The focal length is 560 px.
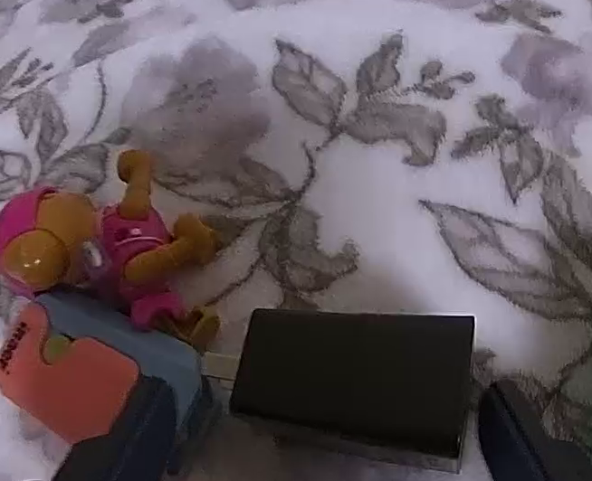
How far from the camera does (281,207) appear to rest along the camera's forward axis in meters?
0.185

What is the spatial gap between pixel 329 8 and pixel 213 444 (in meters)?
0.178

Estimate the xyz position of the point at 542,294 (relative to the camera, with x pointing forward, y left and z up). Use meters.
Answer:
(0.150, -0.071, -0.016)

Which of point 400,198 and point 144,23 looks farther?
point 144,23

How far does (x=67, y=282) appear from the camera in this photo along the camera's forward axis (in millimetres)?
167

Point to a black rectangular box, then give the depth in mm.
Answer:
(353, 380), 113 mm

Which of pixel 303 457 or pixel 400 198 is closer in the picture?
pixel 303 457

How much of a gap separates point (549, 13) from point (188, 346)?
0.193 m

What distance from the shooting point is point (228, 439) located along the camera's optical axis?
151 mm

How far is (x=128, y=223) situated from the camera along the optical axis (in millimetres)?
166

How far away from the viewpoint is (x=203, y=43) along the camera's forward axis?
226 mm

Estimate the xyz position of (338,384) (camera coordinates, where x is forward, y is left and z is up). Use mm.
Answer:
(113, -9, -30)

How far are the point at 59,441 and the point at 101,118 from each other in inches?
5.17

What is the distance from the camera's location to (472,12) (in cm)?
21.2

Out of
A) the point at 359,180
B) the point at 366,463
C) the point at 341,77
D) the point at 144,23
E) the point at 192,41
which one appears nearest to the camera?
the point at 366,463

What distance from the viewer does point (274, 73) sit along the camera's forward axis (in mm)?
212

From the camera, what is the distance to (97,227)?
0.170 meters

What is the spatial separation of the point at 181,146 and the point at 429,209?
0.096 m
